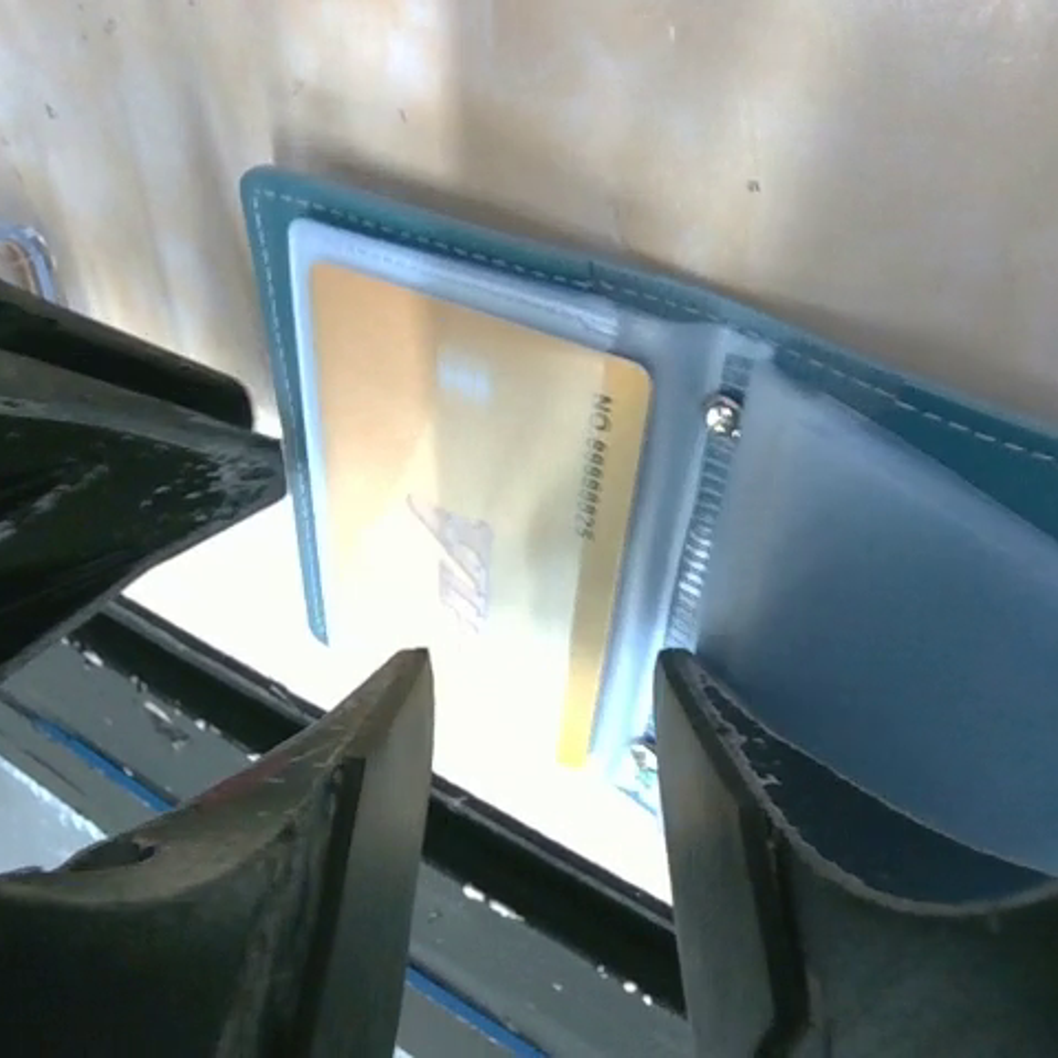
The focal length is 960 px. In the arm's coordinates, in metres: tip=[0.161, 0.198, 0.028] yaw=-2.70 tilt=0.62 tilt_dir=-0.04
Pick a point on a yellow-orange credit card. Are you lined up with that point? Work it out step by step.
Yellow-orange credit card: pixel (481, 417)
Going straight down, the gripper lands at: (580, 629)
Offset right in the picture ~ -0.018 m
Offset up in the picture ~ 0.035 m
Picture right, in the arm's axes = (cos(yaw), sin(yaw)) = (cos(-2.70), sin(-2.70)) = (-0.904, -0.427)
Picture up, in the arm's axes = (-sin(yaw), cos(yaw)) = (0.427, -0.904)
Move = offset right * picture right + offset up * picture up = -0.018 * (-0.904, -0.427) + 0.035 * (0.427, -0.904) = (0.031, -0.024) m
New position = tip + move = (0.161, 0.198) + (0.031, -0.024) = (0.192, 0.174) m
Distance to move = sqrt(0.031**2 + (-0.024)**2) = 0.039 m
Lined up (within 0.02 m)? 0.039 >= 0.02, so no
